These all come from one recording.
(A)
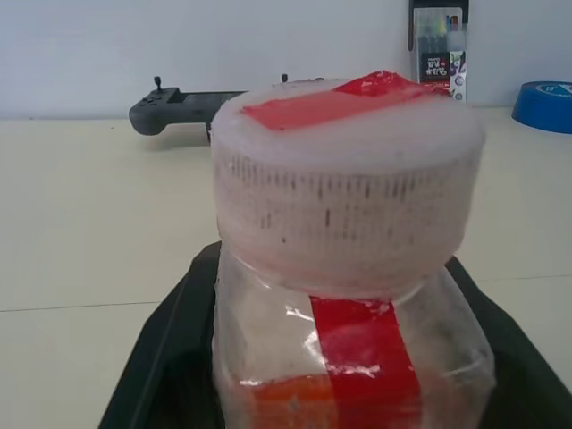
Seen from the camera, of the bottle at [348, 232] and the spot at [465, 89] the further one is the spot at [465, 89].
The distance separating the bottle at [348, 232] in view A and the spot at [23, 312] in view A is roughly 9.4 in.
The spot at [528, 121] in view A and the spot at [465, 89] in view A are 4.6 in apart.
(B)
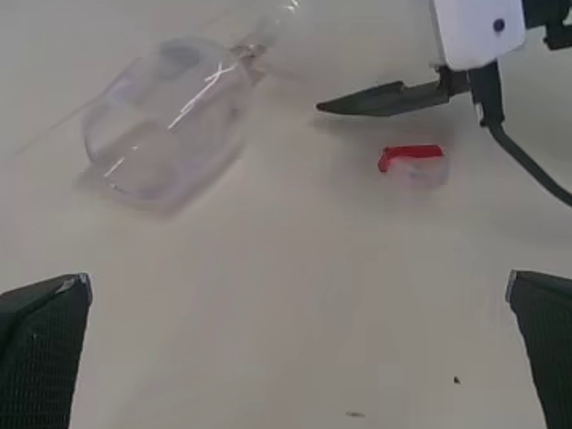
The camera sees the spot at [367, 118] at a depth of 15.4 in.
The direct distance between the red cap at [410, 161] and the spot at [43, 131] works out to 8.3 in.
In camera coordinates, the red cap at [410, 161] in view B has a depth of 14.2 in.
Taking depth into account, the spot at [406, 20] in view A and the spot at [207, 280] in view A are 22.9 in apart.
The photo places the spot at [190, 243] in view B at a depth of 11.7 in.
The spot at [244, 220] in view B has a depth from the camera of 12.3 in.
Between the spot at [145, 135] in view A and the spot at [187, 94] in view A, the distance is 3.1 in.
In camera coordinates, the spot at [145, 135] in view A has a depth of 18.5 in.
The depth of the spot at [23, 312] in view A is 8.5 in.
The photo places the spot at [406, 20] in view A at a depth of 20.7 in.
